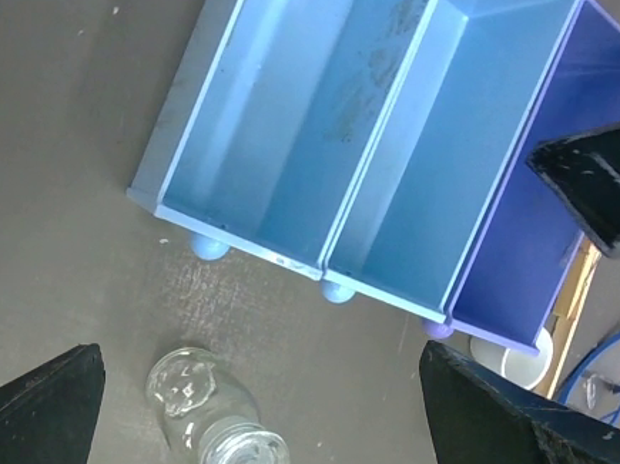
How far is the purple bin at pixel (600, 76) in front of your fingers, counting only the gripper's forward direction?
About 207 mm along the axis.
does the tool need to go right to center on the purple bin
yes
